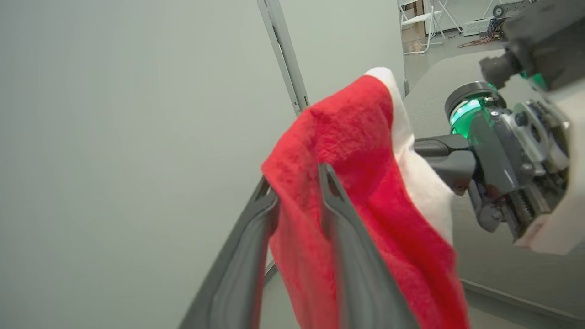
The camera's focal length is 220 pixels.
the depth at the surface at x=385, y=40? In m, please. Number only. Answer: 1.159
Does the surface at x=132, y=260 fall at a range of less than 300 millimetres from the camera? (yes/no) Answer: No.
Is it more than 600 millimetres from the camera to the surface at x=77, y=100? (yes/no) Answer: No.
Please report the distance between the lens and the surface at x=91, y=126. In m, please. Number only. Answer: 0.376
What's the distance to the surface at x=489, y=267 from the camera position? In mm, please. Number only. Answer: 426
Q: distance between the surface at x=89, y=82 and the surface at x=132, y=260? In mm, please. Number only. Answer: 354
